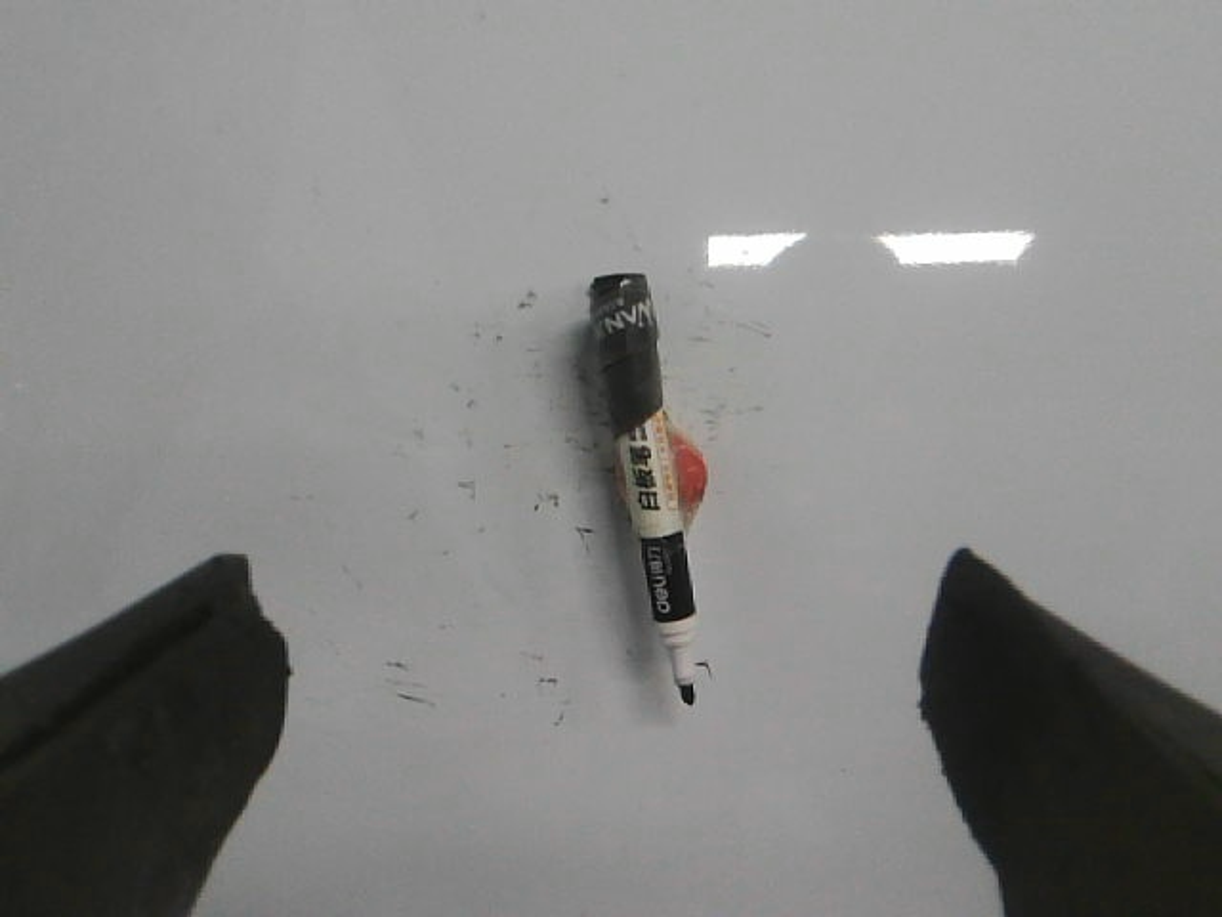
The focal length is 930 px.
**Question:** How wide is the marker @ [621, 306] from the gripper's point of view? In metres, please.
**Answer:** 0.016m

